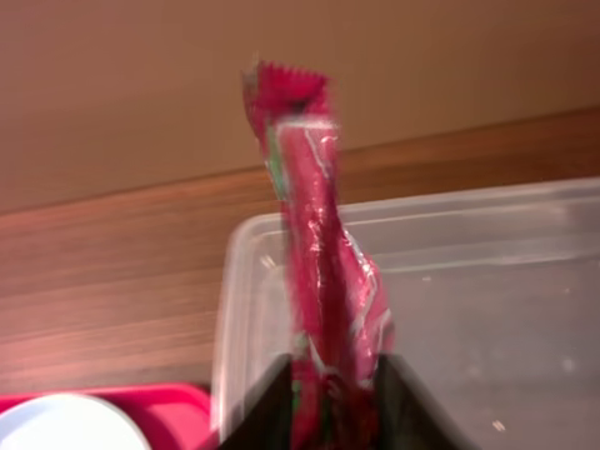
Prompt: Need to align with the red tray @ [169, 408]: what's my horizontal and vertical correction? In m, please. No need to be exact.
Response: 0.13 to the left and 0.18 down

